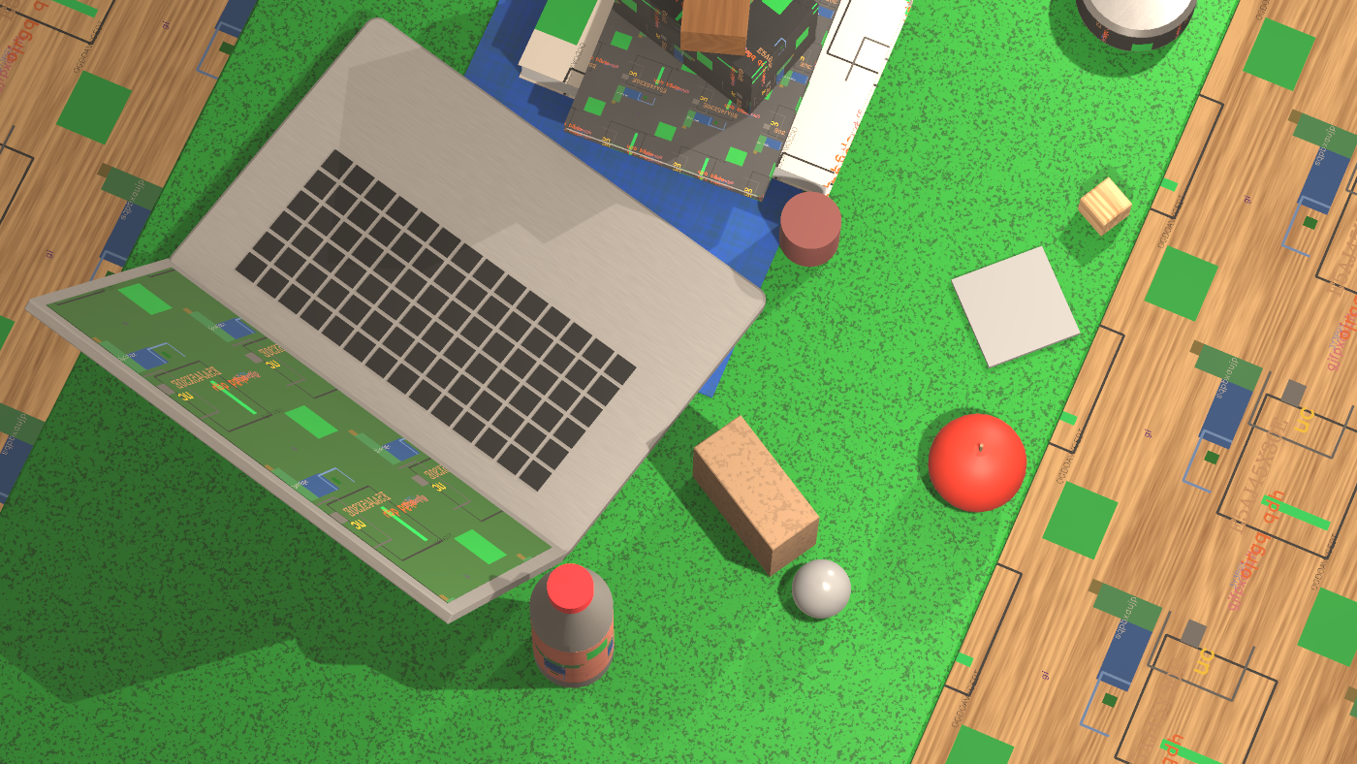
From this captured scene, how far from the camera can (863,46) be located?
3.217 m

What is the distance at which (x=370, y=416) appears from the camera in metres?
3.134

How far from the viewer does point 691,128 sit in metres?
3.186

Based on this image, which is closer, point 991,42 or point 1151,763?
point 991,42

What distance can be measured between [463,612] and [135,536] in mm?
303

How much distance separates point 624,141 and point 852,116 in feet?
0.524

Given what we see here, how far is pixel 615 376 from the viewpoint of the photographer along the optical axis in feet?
10.355

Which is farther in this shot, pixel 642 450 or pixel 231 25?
pixel 231 25

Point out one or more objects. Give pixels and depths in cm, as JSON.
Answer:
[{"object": "ball", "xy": [821, 588], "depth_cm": 308.5}, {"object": "bottle", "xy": [572, 625], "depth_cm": 298.0}]

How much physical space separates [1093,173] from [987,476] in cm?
25.9

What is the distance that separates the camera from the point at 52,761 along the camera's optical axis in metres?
3.084

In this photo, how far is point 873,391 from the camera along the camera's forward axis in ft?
10.394

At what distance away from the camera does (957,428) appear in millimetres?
3104

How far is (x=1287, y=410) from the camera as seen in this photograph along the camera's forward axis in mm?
3963

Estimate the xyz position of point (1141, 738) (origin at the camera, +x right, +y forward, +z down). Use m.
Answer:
(0.389, 3.875, 0.299)

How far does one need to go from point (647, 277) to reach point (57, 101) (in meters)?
1.022

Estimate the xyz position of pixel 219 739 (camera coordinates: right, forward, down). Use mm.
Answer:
(-307, 3090, 239)
